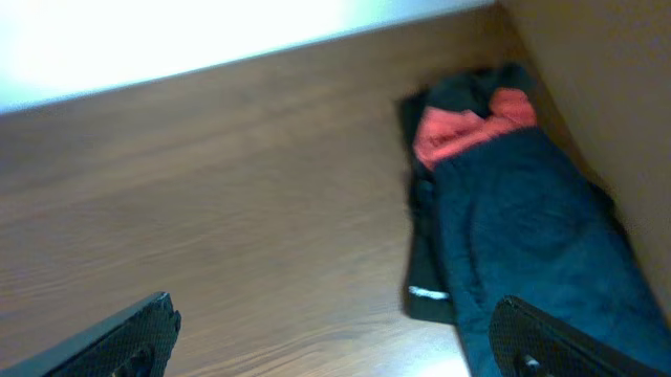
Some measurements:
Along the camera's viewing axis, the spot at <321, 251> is 0.445 metres out.
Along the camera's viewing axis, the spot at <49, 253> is 0.406 metres out.
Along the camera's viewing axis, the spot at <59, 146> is 0.439 metres out.
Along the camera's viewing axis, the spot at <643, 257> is 0.467 metres out.
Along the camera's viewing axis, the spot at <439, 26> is 0.564 metres out.
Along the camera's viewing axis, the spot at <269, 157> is 0.470 metres out.
